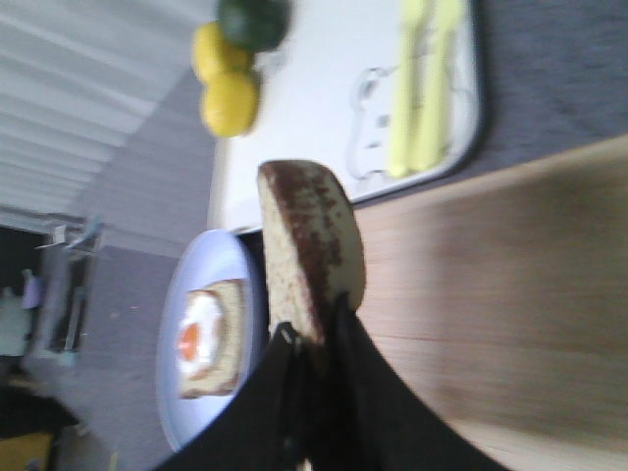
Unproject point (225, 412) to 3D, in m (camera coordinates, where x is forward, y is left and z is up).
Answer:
(0.077, 0.014, -0.030)

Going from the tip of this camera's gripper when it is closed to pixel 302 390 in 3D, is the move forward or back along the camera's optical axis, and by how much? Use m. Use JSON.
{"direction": "back", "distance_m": 0.035}

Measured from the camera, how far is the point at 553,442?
198 mm

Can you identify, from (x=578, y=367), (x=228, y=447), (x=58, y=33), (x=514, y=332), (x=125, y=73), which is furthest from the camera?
(x=125, y=73)

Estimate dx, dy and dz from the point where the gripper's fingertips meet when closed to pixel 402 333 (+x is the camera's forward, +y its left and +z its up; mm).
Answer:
(161, -50, -31)

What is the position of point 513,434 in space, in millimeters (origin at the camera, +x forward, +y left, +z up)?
(212, -88, -91)

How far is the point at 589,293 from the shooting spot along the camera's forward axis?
19.9 centimetres

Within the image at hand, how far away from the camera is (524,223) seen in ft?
0.753

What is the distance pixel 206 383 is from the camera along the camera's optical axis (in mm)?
456

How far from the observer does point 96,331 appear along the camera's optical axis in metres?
0.979

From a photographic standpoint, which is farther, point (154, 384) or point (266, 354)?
point (154, 384)

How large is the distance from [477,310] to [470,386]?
3.6 centimetres

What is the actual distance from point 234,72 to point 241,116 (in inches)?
2.07

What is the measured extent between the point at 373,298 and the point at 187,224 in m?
0.424

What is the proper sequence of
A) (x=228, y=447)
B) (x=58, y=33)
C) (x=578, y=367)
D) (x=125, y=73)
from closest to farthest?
(x=228, y=447) < (x=578, y=367) < (x=58, y=33) < (x=125, y=73)

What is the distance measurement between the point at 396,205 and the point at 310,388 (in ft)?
0.764

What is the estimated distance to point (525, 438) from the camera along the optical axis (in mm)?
207

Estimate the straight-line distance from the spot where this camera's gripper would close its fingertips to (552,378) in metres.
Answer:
0.135

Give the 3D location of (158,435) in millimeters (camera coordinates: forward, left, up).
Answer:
(579, 181, -251)

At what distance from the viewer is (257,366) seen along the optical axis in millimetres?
91

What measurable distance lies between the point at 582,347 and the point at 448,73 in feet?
0.612

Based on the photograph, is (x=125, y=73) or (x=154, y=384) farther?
(x=125, y=73)

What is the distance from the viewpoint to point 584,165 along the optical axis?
21.2 centimetres

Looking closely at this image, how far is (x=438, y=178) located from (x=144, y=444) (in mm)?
523

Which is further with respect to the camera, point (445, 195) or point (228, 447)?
point (445, 195)

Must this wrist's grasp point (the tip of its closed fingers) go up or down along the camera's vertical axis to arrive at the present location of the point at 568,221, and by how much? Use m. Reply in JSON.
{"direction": "up", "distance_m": 0.033}

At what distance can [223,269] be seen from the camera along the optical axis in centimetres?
53.1
